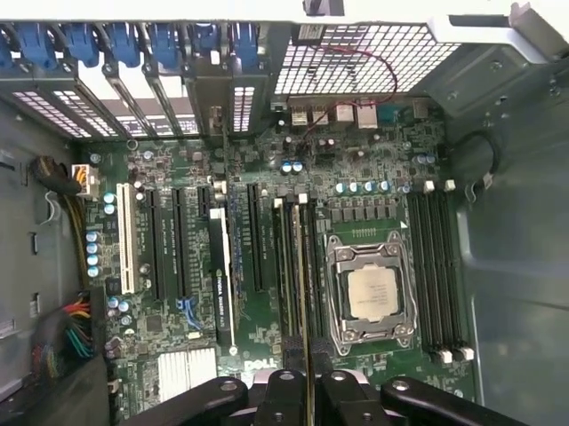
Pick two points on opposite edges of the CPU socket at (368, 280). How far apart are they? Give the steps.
True size ≈ 8.3 cm
Edges: (365, 244), (375, 340)
Size in pixels = √((375 − 365)² + (340 − 244)²) = 97 px
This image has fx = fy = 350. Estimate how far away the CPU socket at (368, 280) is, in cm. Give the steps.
Depth = focal length × true size ÷ size in pixels = 350 × 8.3 ÷ 97 = 29.9 cm
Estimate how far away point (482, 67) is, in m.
0.22
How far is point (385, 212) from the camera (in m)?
0.31
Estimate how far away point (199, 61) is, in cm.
19.1
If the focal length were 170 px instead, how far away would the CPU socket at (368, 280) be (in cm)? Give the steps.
Depth = focal length × true size ÷ size in pixels = 170 × 8.3 ÷ 97 = 14.5 cm
